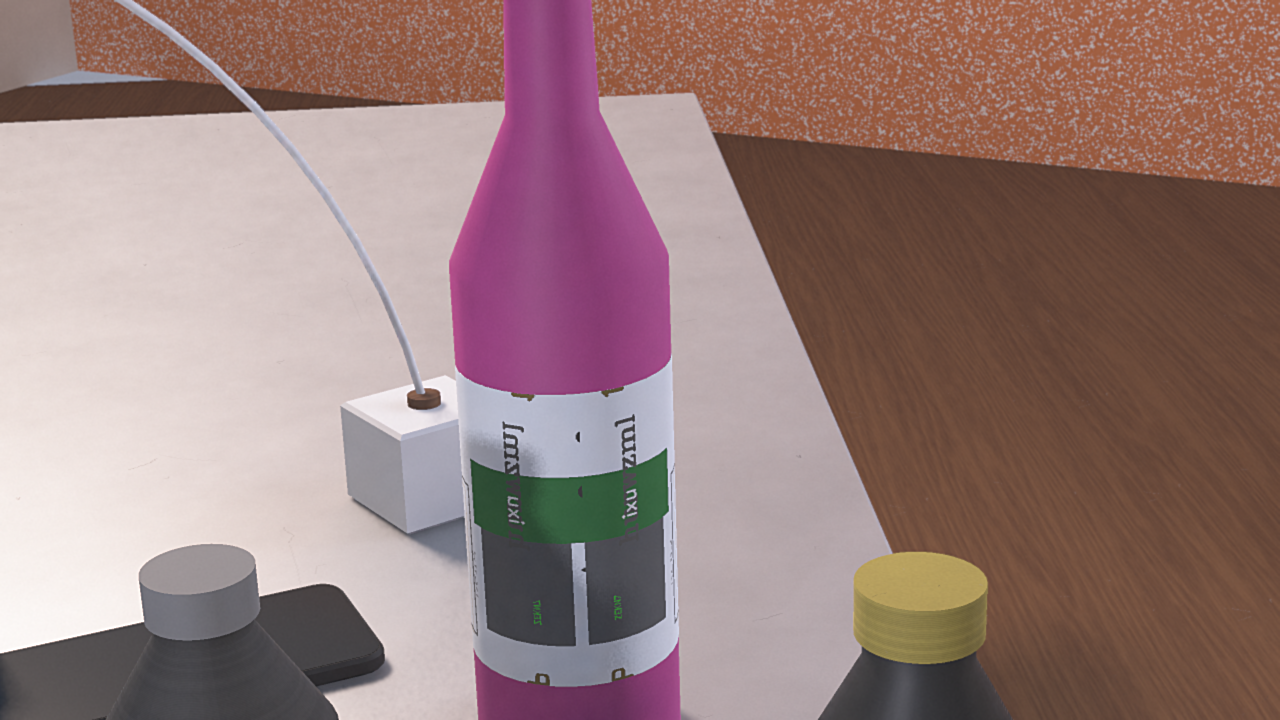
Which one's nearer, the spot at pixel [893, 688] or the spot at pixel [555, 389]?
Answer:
The spot at pixel [893, 688].
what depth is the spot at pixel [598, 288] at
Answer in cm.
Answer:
~66.6 centimetres.
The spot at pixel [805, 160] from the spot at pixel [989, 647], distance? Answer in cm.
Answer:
~197.6 centimetres.
